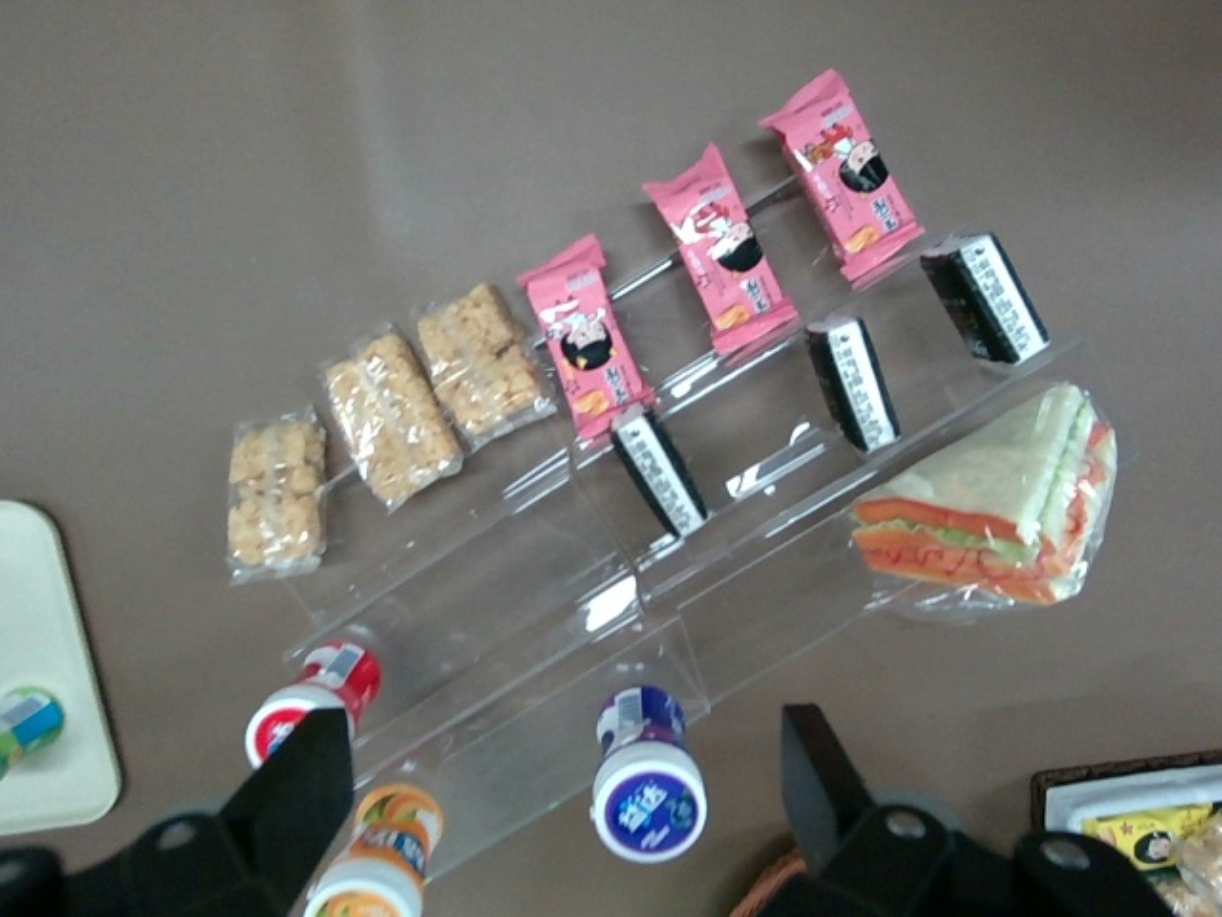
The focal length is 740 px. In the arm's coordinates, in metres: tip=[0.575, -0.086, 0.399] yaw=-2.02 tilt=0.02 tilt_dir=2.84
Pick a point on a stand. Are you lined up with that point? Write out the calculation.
Stand: pixel (631, 572)
Where the gripper would land: (607, 449)
Offset right in the image ≈ 0.016 m
Offset up in the image ≈ -0.097 m
Image right, in the arm's axes = (cos(yaw), sin(yaw)) = (cos(-2.02), sin(-2.02)) = (-0.434, -0.901)
Image up, in the arm's axes = (-sin(yaw), cos(yaw)) = (0.901, -0.434)
Move = offset right * image right + offset up * image up = 0.016 * (-0.434, -0.901) + (-0.097) * (0.901, -0.434) = (-0.094, 0.028) m
Target = tip + move = (0.575, -0.086) + (-0.094, 0.028) = (0.481, -0.058) m
Distance to move = sqrt((-0.094)^2 + 0.028^2) = 0.098 m
Lined up (within 0.02 m)? 0.098 >= 0.02, so no
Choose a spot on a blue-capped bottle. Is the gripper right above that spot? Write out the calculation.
Blue-capped bottle: pixel (646, 788)
Where the gripper would land: (607, 449)
Offset right in the image ≈ 0.019 m
Offset up in the image ≈ -0.132 m
Image right, in the arm's axes = (cos(yaw), sin(yaw)) = (cos(-2.02), sin(-2.02)) = (-0.434, -0.901)
Image up, in the arm's axes = (-sin(yaw), cos(yaw)) = (0.901, -0.434)
Move = offset right * image right + offset up * image up = 0.019 * (-0.434, -0.901) + (-0.132) * (0.901, -0.434) = (-0.127, 0.040) m
Target = tip + move = (0.575, -0.086) + (-0.127, 0.040) = (0.448, -0.046) m
Distance to move = sqrt((-0.127)^2 + 0.040^2) = 0.133 m
Lined up (within 0.02 m)? 0.133 >= 0.02, so no
